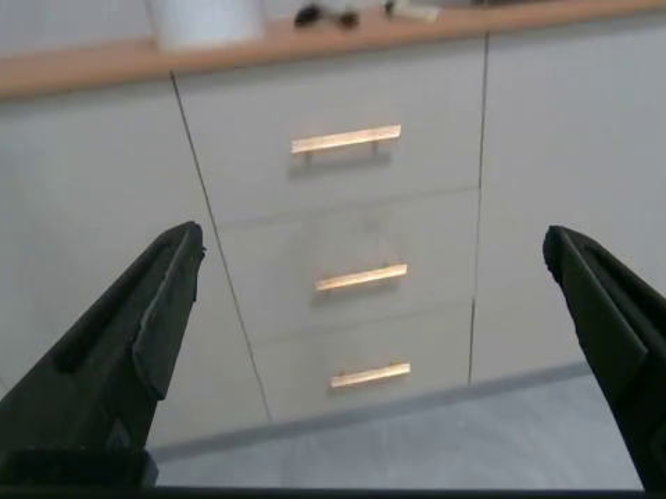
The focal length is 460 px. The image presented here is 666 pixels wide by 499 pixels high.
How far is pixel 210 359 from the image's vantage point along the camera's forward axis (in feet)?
2.595

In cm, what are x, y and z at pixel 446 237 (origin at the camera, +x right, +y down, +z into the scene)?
(18.2, -1.9, 72.5)

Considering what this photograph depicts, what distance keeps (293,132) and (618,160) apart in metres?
0.509

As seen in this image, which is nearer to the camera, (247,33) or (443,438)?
(247,33)

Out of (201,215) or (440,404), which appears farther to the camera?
(440,404)

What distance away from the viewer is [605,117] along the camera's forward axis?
25.82 inches

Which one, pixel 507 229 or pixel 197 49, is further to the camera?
pixel 507 229

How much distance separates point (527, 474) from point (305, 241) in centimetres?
57.8

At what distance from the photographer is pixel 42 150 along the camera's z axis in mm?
569

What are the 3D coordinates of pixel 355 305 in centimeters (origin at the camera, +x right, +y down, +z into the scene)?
(4.0, 9.4, 76.9)

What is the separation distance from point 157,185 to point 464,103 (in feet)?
1.400

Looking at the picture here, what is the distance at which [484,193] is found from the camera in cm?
69.2

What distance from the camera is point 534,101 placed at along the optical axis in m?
0.625

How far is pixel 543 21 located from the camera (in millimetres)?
558

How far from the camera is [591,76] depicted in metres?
0.619

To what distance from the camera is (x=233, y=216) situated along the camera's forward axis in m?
0.654

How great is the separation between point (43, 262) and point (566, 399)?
0.976 m

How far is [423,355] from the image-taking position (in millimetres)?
857

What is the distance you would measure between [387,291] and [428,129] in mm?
278

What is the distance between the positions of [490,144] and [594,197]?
224 millimetres

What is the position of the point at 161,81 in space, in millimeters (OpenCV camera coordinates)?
(-202, -200, 543)
